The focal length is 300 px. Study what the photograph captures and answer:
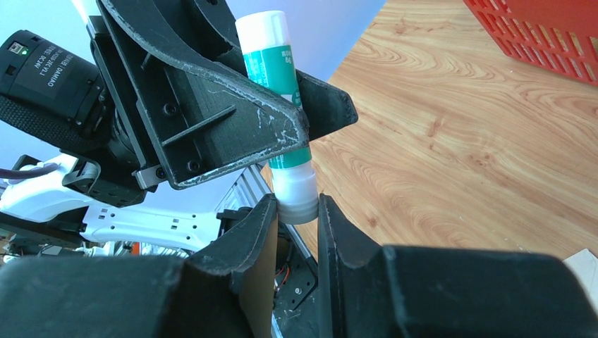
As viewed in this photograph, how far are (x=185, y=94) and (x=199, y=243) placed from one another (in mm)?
349

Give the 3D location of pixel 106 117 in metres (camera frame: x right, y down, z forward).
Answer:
(-0.136, -0.035, 0.215)

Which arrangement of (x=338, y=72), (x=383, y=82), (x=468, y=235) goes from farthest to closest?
(x=338, y=72), (x=383, y=82), (x=468, y=235)

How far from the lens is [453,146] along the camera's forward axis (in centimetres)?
41.8

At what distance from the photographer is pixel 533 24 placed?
11.58 inches

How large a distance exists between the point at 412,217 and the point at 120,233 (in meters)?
0.41

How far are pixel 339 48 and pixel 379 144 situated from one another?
13.10 inches

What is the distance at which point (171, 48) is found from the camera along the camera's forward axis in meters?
0.13

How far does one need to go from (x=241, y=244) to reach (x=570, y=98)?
427 millimetres

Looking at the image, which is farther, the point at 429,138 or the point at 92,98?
the point at 429,138

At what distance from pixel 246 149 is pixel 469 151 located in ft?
1.22

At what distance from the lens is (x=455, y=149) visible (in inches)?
16.31

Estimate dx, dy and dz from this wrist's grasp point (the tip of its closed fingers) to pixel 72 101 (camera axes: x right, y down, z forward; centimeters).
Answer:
(-13.8, -6.0, 4.3)

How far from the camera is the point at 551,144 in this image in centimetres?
33.6

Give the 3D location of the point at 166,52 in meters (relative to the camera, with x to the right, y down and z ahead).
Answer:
(-0.055, -0.049, 0.128)

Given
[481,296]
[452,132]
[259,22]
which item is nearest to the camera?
[481,296]

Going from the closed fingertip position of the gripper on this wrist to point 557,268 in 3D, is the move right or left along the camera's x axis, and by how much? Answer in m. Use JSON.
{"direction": "right", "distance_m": 0.035}

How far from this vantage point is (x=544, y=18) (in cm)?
27.4

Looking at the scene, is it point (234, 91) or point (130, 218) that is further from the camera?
point (130, 218)

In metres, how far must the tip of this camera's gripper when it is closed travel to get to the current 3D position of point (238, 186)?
0.66

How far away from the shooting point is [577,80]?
0.34m

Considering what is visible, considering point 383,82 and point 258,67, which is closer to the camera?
point 258,67

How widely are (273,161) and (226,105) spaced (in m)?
0.03

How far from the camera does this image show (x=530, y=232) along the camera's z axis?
0.32 m

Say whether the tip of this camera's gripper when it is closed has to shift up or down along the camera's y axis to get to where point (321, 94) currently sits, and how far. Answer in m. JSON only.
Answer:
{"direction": "up", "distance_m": 0.048}

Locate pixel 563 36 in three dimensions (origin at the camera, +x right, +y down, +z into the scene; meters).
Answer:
(0.247, -0.121, 0.277)

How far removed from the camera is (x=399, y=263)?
3.6cm
